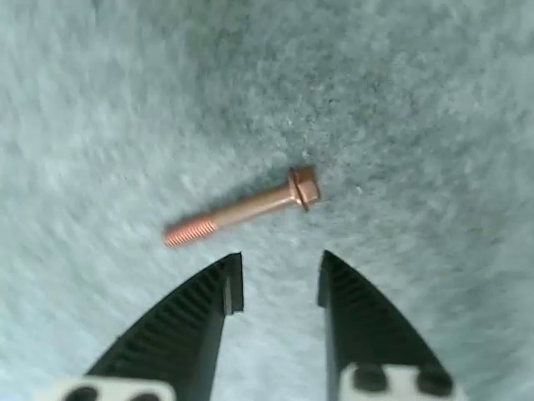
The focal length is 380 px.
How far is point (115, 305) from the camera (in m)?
0.196
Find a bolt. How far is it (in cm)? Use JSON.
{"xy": [243, 210], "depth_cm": 16.9}
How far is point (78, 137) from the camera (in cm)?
16.5
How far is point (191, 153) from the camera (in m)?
0.166
